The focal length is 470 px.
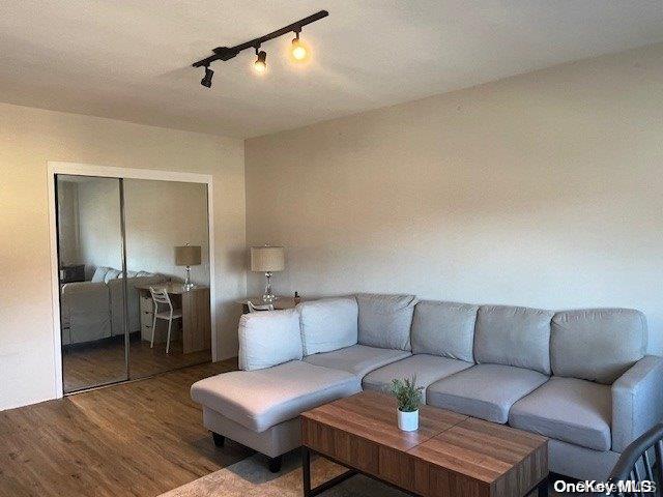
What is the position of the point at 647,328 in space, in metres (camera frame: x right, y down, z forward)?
(2.02, 0.51, 3.00)

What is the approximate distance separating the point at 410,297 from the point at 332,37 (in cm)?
225

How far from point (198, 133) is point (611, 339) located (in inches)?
172

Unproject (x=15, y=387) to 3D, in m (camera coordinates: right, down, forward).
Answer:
(-2.71, 1.19, 4.04)

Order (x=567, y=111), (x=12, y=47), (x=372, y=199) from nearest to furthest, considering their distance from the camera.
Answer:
(x=12, y=47) < (x=567, y=111) < (x=372, y=199)

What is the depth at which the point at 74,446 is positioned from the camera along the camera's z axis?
332cm

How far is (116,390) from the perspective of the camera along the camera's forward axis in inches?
176

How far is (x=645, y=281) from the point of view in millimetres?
2996

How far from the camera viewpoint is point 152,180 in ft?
16.0

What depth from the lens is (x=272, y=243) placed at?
5414 millimetres

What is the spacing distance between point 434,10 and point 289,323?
7.84 feet

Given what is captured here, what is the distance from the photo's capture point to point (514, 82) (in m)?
3.51

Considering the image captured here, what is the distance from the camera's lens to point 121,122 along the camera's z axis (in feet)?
15.3

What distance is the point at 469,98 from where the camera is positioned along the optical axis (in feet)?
12.3

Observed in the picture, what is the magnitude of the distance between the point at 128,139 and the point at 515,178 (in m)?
3.64

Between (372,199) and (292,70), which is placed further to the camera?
(372,199)

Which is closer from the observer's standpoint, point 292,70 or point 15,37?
point 15,37

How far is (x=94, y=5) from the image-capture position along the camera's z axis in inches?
89.8

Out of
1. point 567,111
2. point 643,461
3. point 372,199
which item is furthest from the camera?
point 372,199

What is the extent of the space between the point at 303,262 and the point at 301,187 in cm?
80

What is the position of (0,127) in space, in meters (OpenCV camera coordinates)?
(-2.77, -1.01, 3.94)

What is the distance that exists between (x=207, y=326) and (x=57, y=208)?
2.00 m
